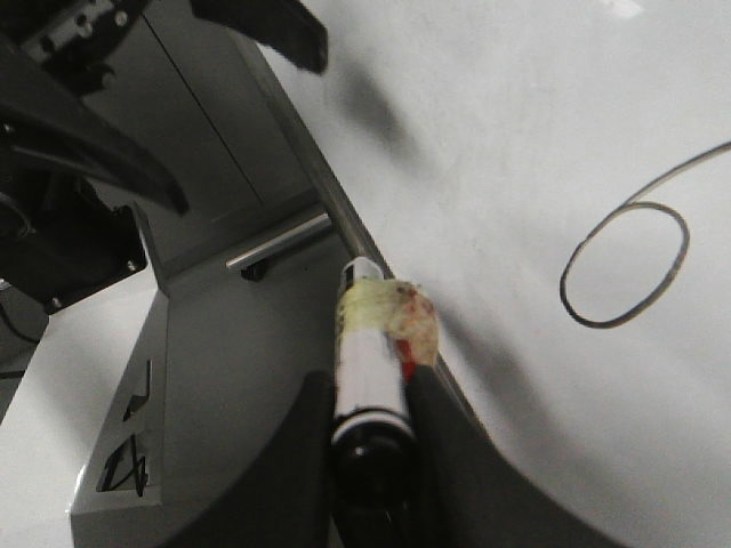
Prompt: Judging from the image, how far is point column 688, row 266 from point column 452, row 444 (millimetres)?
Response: 143 mm

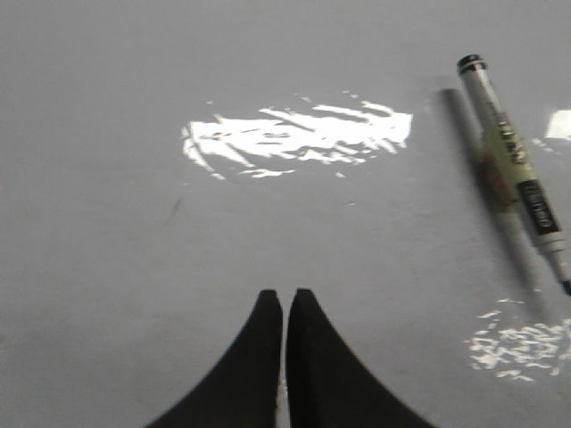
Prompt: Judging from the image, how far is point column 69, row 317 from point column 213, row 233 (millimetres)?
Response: 69 mm

